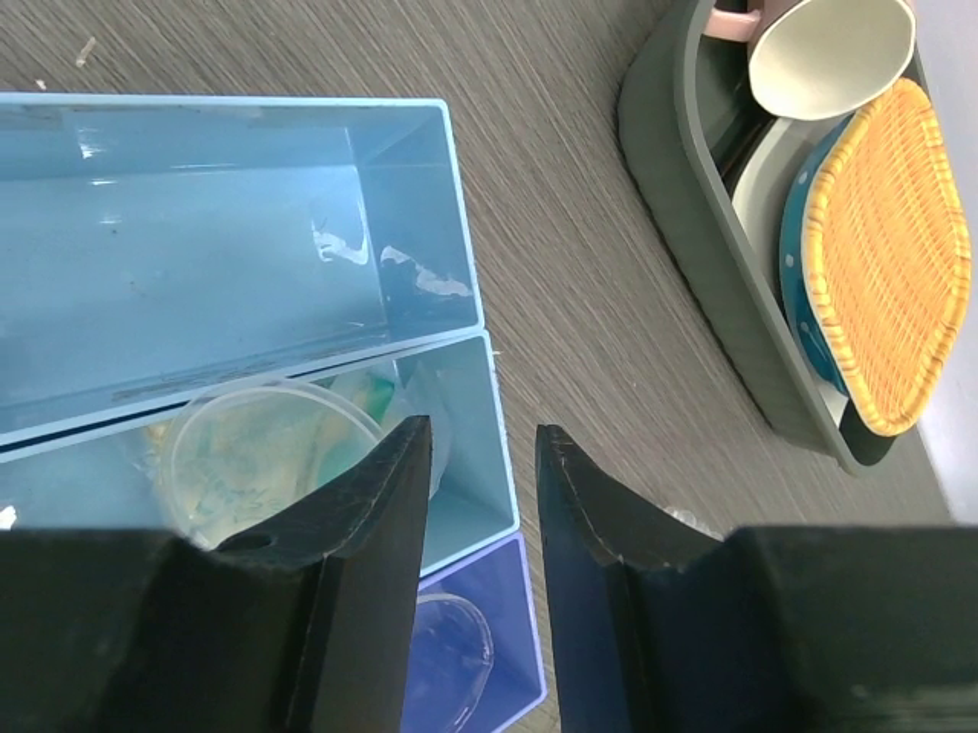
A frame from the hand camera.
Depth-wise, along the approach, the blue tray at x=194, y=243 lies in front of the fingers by 84 mm.
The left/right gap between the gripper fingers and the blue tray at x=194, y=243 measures 102 mm to the left.
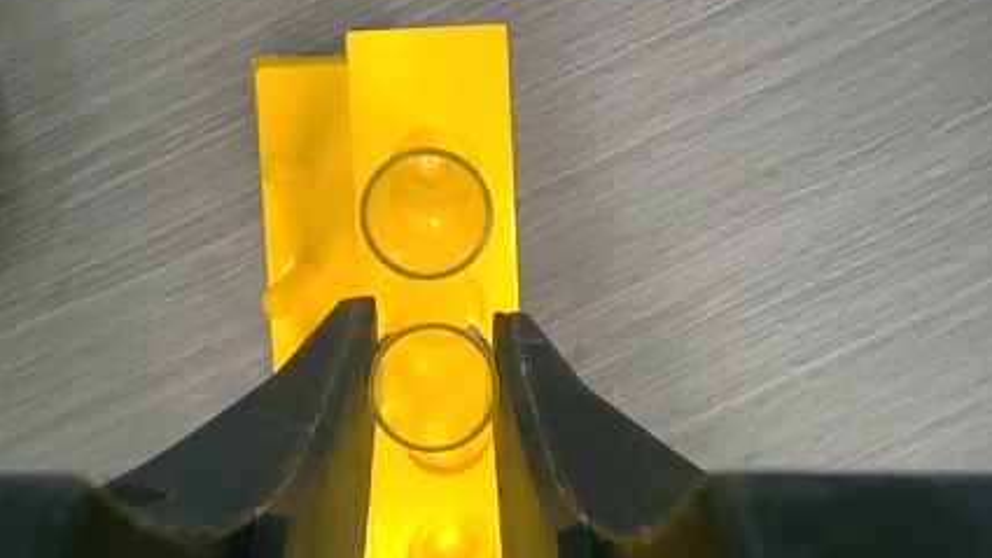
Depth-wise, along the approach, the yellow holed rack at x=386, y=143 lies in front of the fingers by 70 mm.
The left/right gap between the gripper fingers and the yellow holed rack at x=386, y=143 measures 12 mm to the left.
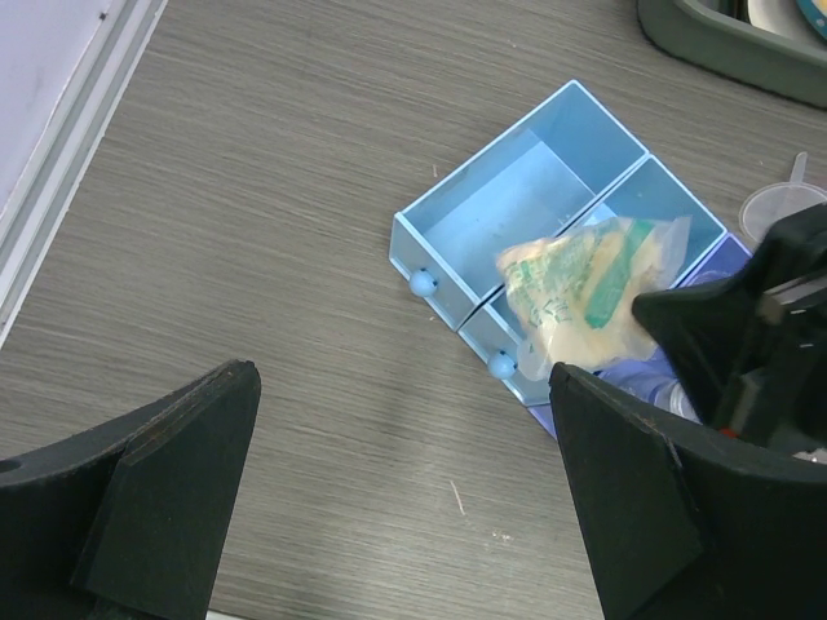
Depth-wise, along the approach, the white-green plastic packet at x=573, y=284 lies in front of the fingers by 110 mm.
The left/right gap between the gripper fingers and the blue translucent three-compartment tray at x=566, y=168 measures 128 mm to the right.
